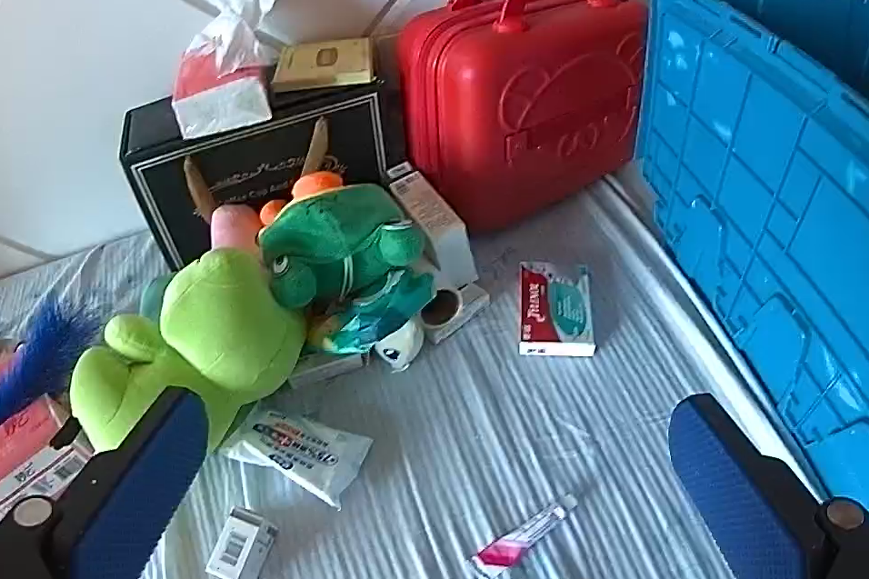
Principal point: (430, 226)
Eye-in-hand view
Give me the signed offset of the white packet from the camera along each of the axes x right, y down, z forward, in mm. (-108, 176, 418)
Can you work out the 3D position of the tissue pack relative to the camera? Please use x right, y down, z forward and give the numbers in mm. (119, 74, 519)
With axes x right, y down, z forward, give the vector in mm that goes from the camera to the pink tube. (67, 229, 371)
